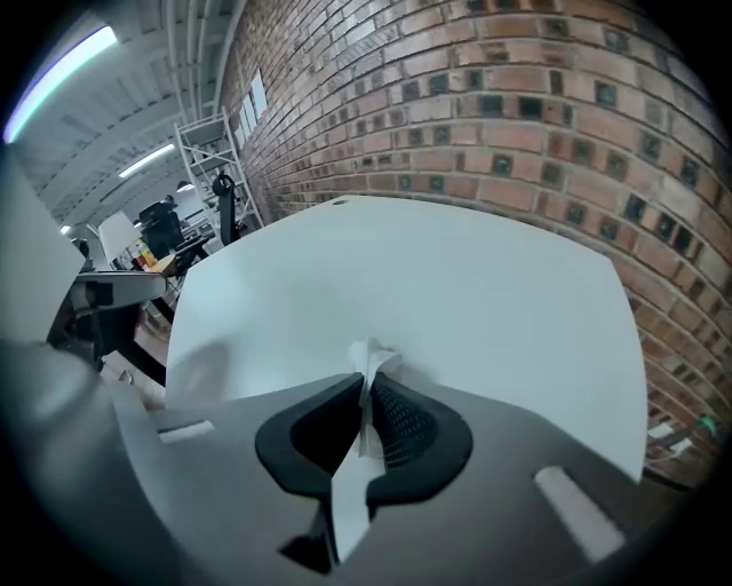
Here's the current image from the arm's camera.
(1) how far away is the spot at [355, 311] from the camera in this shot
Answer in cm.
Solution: around 16.5 cm
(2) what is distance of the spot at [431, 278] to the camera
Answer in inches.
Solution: around 7.3 in
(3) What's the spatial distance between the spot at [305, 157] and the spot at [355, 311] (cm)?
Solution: around 88.6 cm
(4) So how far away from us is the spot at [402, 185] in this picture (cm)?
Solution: around 45.8 cm
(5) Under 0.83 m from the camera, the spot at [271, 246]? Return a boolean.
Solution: true
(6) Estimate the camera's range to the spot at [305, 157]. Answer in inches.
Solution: around 27.1 in
